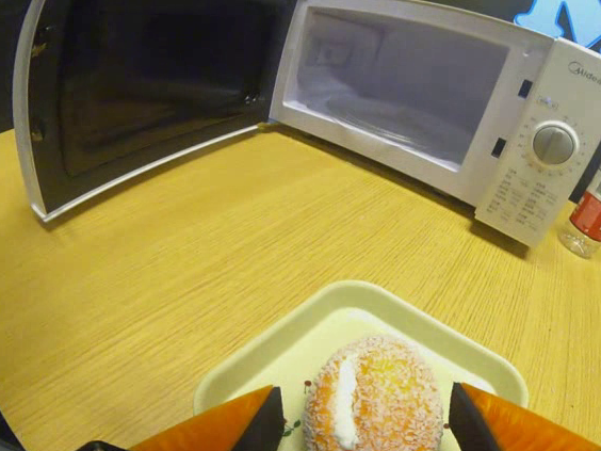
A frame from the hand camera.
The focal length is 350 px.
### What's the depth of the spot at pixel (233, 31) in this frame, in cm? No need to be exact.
31

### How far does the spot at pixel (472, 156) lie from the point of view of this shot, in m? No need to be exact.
0.32

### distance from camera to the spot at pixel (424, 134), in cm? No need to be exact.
35

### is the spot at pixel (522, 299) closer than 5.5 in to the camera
no

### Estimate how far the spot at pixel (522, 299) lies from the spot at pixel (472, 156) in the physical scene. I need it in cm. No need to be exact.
17

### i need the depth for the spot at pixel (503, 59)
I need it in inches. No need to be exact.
10

